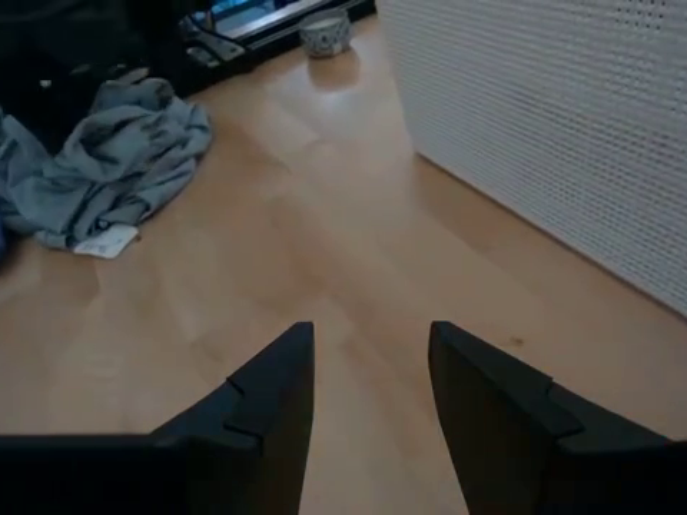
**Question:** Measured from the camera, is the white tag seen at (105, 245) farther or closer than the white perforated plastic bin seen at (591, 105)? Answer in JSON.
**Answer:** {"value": "farther"}

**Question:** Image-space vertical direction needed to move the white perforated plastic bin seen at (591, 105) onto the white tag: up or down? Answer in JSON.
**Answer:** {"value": "down"}

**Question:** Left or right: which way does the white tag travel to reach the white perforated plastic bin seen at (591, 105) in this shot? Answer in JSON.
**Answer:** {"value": "right"}

